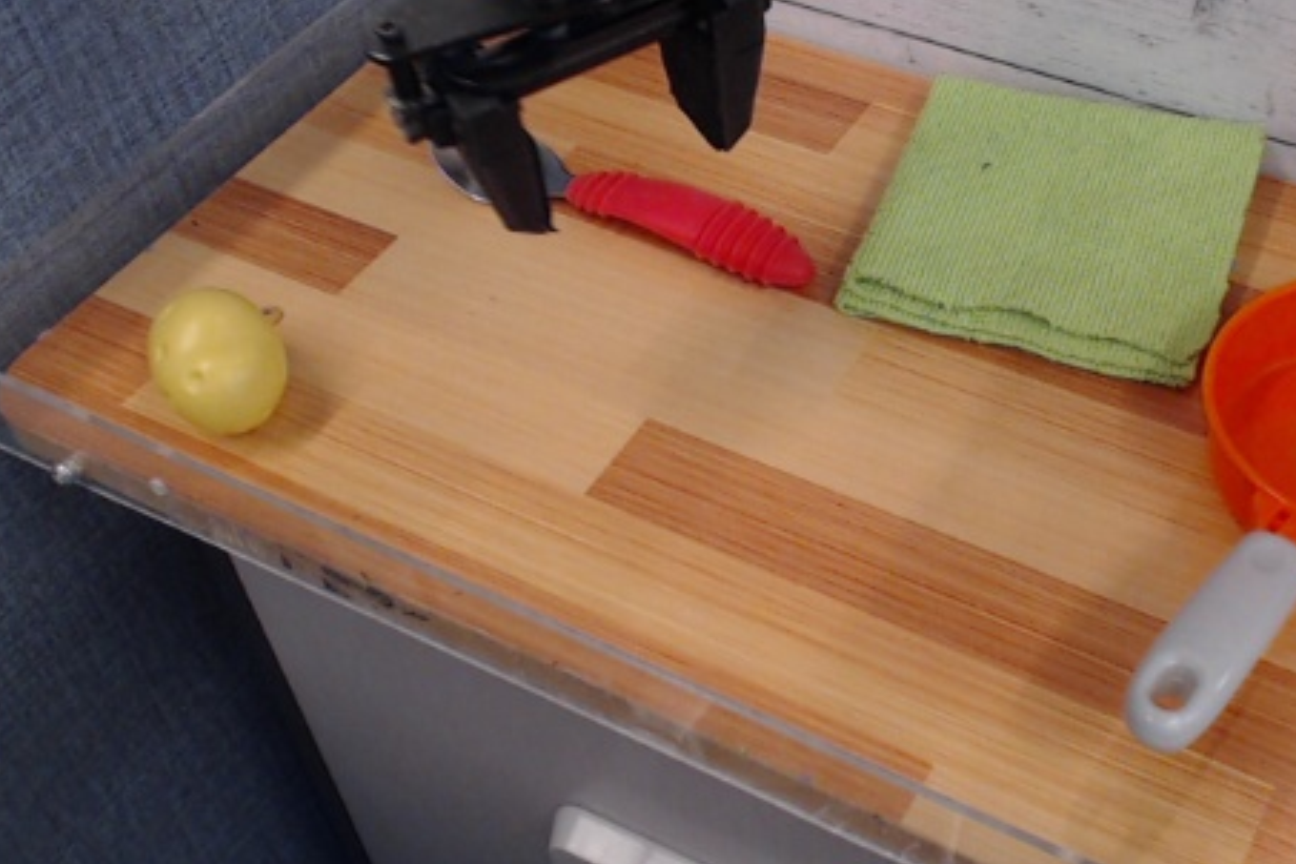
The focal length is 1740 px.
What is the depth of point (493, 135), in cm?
39.6
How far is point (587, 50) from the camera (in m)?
0.41
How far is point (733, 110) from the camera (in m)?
0.44
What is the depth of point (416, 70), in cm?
39.9
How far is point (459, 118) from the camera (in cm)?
38.7
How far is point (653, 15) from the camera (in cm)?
41.1
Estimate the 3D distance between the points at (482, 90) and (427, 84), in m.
0.01
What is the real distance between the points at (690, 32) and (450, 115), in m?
0.07
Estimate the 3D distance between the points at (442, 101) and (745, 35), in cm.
7.5
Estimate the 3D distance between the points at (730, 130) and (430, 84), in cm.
8.2
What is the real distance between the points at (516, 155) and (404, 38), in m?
0.04
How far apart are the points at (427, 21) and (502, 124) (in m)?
0.03
